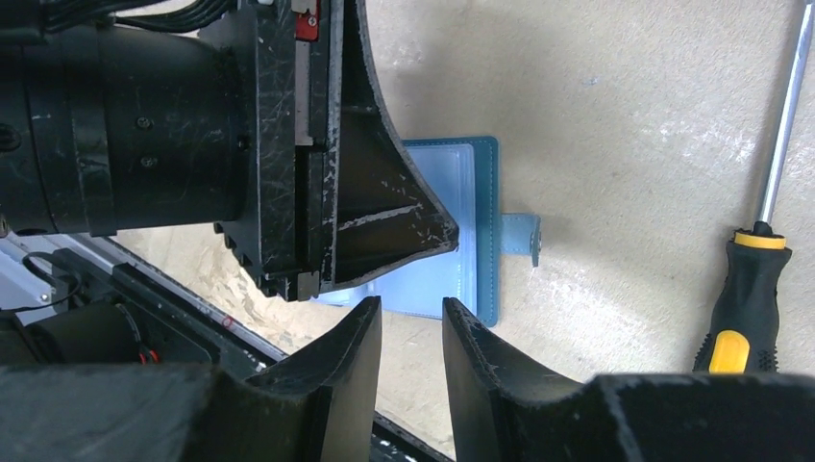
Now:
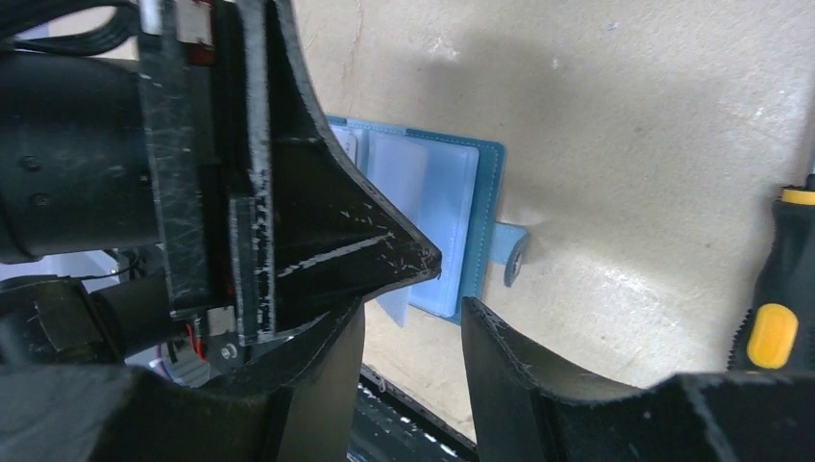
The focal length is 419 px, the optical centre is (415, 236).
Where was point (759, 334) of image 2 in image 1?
[718, 356]
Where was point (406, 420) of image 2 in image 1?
[386, 443]
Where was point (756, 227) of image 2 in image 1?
[712, 262]
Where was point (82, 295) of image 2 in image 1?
[17, 329]
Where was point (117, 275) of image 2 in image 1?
[53, 306]
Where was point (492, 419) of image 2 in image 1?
on the gripper
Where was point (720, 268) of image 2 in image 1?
[682, 297]
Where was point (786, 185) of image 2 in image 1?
[737, 228]
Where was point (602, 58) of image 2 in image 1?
[583, 108]
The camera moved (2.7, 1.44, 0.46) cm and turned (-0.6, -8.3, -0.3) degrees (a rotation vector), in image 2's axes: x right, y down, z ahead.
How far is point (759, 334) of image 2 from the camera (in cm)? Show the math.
Match in image 1: (718, 356)
Lens distortion: small
With the camera's turn undone = (718, 356) rotated by (0.6, 8.3, 0.3) degrees = (820, 368)
Parallax in x = 820 - 759 = 61 px
Pixels from centre = 820 - 415 = 405 px
Depth = (focal length * move right - pixels from centre * move ahead) / parallax = (419 * 2.7 - 405 * 0.46) / 61 = (1131.3 - 186.3) / 61 = 945 / 61 = 15.5 cm
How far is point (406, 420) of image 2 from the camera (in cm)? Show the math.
Match in image 1: (386, 443)
Lens distortion: small
With the camera's turn undone = (386, 443) rotated by (0.6, 8.3, 0.3) degrees = (446, 438)
Parallax in x = 446 - 406 = 40 px
Pixels from centre = 446 - 415 = 31 px
Depth = (focal length * move right - pixels from centre * move ahead) / parallax = (419 * 2.7 - 31 * 0.46) / 40 = (1131.3 - 14.26) / 40 = 1117.04 / 40 = 27.9 cm
